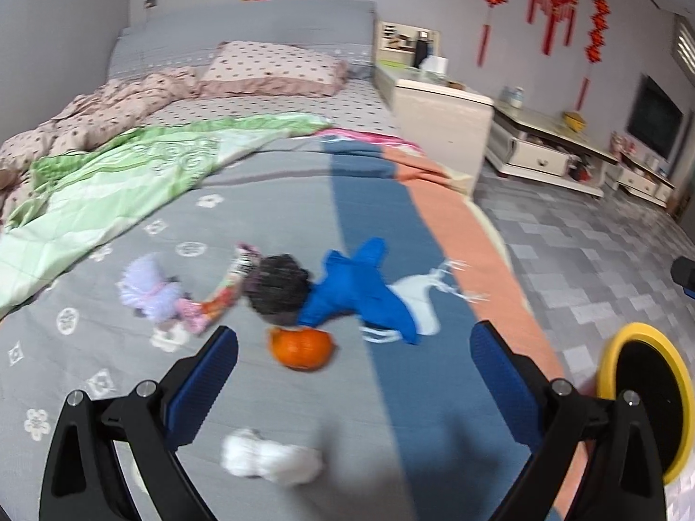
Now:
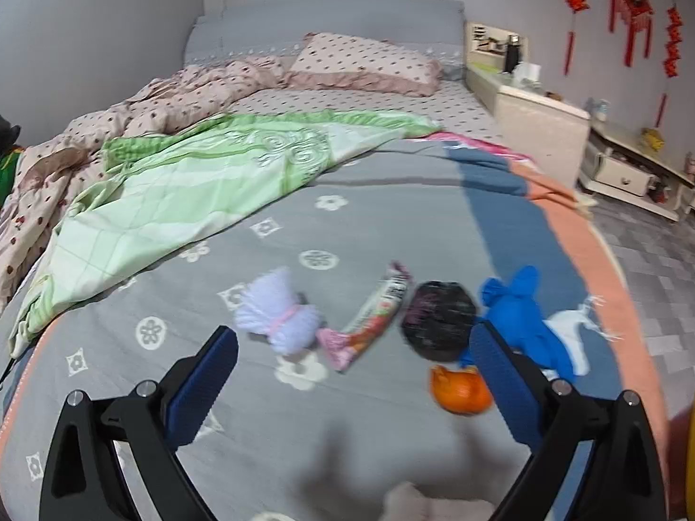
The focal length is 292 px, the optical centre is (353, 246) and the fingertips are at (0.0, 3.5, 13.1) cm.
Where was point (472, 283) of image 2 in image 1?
[315, 255]
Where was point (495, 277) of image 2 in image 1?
[338, 249]
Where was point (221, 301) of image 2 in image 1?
[117, 289]
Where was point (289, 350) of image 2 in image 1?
[157, 319]
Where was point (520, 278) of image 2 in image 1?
[365, 249]
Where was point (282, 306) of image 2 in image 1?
[151, 283]
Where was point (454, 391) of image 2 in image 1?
[285, 347]
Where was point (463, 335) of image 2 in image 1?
[288, 296]
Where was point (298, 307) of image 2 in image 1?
[165, 284]
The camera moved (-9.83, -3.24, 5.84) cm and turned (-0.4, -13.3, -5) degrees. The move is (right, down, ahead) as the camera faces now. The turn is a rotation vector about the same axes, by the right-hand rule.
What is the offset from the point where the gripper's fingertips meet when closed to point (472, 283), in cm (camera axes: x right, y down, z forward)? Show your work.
Same point in image 1: (315, 255)
Lens distortion: too large to triangulate
Depth by eye ≈ 32.7 cm
Right of the camera ≈ 14.3 cm
Down from the camera ≈ 4.4 cm
Offset = (right, down, depth) − fingertips = (14.3, 4.4, 32.7) − (0.0, 3.5, 13.1) = (14.3, 0.9, 19.6) cm
Is that point where the fingertips would close? no
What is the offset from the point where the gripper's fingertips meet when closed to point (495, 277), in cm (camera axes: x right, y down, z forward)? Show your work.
Same point in image 1: (338, 249)
Lens distortion: too large to triangulate
Depth by eye ≈ 32.8 cm
Right of the camera ≈ 17.6 cm
Down from the camera ≈ 3.8 cm
Offset = (right, down, depth) − fingertips = (17.6, 3.8, 32.8) − (0.0, 3.5, 13.1) = (17.6, 0.3, 19.7) cm
Is that point where the fingertips would close? no
